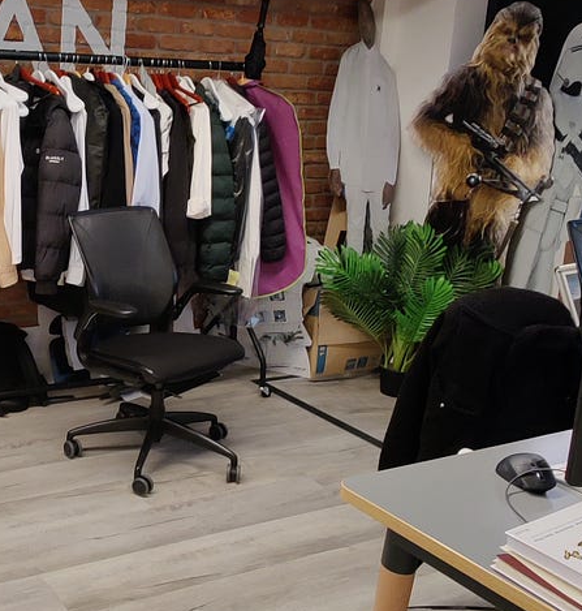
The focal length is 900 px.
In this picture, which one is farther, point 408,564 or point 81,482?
point 81,482

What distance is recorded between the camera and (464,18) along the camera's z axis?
15.6 feet

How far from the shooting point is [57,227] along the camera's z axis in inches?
145

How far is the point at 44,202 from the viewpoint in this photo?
3.64m

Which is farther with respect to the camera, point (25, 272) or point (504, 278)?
point (504, 278)

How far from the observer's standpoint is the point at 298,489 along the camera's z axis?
3553 millimetres

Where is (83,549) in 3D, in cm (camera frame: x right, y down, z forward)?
(-68, 79, 292)

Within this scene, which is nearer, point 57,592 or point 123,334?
point 57,592

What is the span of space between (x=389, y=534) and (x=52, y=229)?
2392mm

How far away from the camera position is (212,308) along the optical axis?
4532mm

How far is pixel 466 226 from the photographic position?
469 cm

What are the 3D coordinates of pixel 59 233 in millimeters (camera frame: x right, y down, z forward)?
(-977, -301, 3685)

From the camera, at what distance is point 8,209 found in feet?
11.7

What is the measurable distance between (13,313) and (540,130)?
2720 millimetres

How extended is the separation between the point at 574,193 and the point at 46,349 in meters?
2.66

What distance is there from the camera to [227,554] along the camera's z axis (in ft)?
9.90

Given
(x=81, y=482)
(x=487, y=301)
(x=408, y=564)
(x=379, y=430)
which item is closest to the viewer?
(x=408, y=564)

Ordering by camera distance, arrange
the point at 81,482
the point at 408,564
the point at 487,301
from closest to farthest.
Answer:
1. the point at 408,564
2. the point at 487,301
3. the point at 81,482

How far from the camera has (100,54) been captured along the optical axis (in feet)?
13.4

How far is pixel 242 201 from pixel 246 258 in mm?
275

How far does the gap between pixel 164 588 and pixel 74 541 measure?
0.38m

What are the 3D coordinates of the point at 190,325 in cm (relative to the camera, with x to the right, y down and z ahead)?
(-54, 10, 480)

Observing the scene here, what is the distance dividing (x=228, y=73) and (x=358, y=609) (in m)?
2.76
